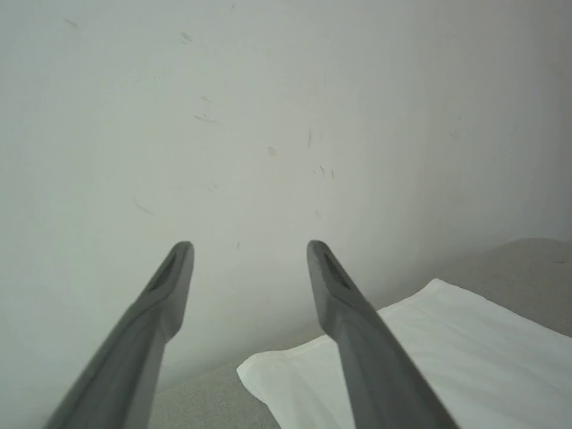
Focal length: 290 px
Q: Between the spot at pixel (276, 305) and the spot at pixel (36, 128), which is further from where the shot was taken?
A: spot at pixel (276, 305)
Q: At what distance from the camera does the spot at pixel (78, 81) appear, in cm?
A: 30.7
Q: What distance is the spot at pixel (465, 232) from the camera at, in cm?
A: 67.3
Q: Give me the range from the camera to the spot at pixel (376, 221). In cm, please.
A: 55.9
